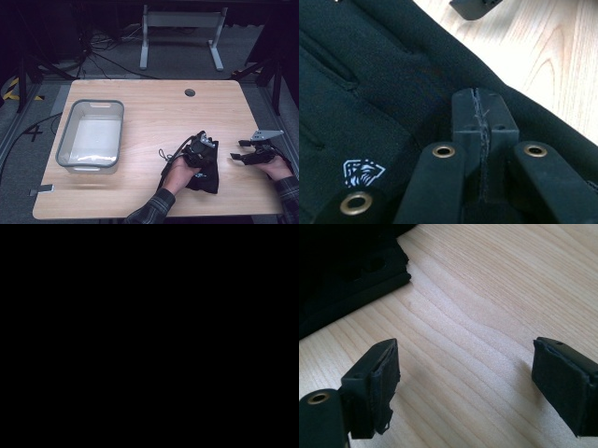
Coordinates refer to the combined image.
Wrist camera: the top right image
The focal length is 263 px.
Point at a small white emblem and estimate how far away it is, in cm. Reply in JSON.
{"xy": [363, 172], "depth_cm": 11.7}
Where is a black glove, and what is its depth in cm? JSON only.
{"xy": [321, 84], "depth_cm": 13.9}
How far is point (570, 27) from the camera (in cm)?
21.6
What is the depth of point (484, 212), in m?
0.12
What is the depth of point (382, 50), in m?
0.15
